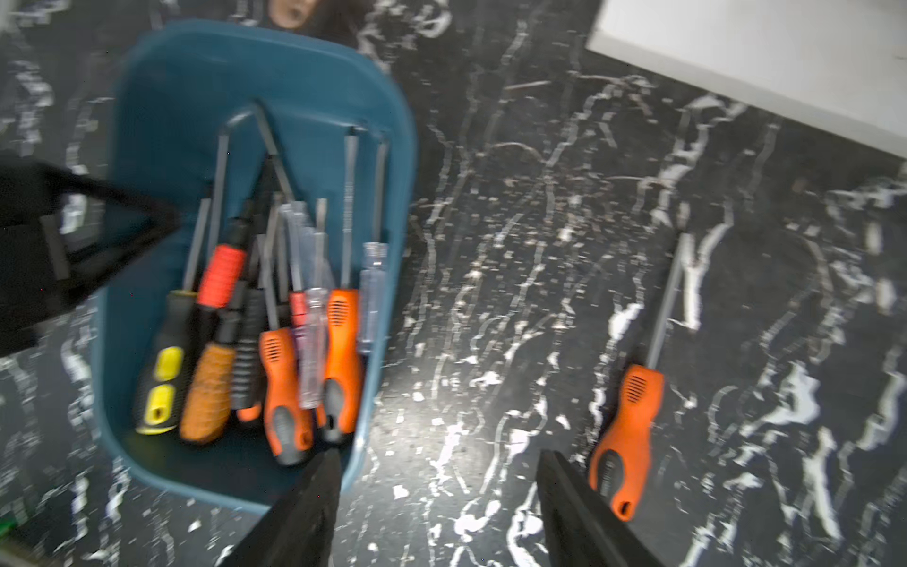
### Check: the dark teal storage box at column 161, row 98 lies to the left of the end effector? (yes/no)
yes

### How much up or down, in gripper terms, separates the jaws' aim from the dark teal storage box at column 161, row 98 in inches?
up: 3.8

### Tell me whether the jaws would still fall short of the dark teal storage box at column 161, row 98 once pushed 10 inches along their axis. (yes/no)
no

